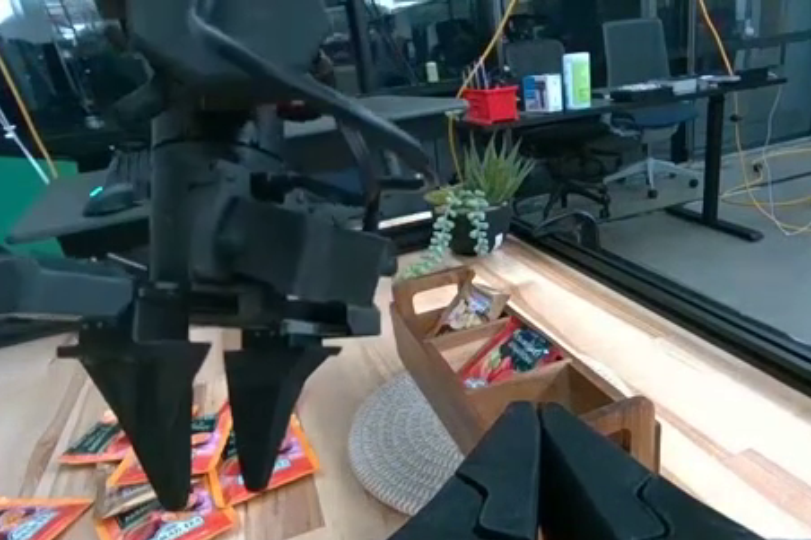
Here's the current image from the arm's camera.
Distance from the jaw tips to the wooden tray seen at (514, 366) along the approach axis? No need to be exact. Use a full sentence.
The along-axis distance from the fingertips to the wooden tray seen at (514, 366) works out to 0.25 meters.

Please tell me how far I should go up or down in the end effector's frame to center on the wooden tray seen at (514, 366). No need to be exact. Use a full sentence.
The gripper's vertical error to the wooden tray seen at (514, 366), expressed in its own frame, is 0.10 meters down.

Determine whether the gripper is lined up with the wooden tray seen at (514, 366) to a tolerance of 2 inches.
no

